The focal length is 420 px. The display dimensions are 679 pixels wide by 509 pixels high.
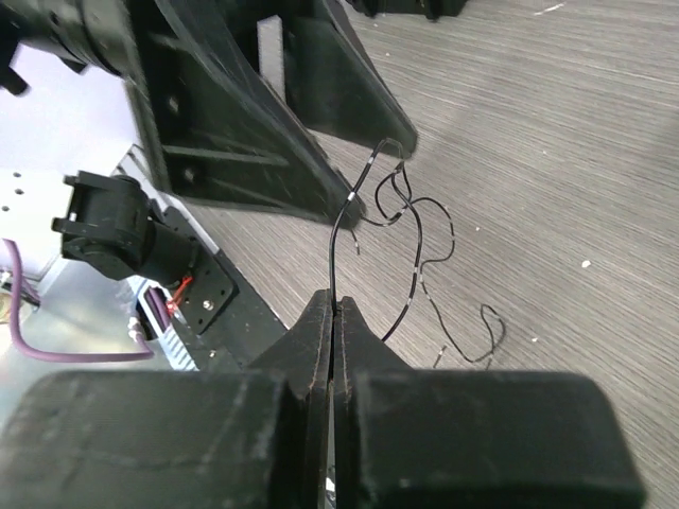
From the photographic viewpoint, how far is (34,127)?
0.599 meters

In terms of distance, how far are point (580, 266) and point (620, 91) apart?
0.140 metres

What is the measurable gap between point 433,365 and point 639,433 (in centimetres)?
12.7

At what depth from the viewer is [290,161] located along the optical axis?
15.3 centimetres

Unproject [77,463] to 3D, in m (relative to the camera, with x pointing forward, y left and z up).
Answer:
(0.030, 0.019, -0.015)

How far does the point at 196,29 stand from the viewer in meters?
0.129

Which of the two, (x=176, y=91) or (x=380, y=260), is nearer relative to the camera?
(x=176, y=91)

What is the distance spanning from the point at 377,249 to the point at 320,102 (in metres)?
0.178

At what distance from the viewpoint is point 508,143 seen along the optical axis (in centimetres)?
33.9

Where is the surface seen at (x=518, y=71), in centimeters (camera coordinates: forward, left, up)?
(35.7, -15.4, 15.8)

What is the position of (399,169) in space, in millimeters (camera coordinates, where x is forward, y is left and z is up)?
(380, -53, 78)

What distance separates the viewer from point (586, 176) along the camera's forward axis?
29.8cm

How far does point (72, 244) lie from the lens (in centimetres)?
37.4

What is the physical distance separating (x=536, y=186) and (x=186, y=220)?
40.8cm

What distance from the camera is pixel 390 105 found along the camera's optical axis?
0.650 ft

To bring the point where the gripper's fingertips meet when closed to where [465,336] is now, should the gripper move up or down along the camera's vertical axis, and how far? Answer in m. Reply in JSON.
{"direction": "down", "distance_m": 0.042}

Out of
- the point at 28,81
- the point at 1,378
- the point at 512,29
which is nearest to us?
the point at 512,29

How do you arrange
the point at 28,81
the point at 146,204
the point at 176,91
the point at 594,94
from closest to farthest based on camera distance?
the point at 176,91
the point at 594,94
the point at 146,204
the point at 28,81

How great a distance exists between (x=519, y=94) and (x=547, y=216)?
4.62 inches

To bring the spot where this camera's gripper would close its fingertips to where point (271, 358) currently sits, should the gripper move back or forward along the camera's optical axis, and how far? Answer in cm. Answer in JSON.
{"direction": "back", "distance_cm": 6.3}

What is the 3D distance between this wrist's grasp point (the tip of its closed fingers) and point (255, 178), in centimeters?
6.0

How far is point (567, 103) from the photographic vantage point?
0.324 meters

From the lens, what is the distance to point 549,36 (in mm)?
354

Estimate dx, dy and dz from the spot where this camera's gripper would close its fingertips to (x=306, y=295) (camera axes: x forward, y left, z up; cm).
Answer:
(24.4, 3.0, -2.1)

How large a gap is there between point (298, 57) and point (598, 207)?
0.226 meters

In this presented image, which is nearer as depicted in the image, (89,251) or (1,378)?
(89,251)

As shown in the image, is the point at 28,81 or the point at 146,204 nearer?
the point at 146,204
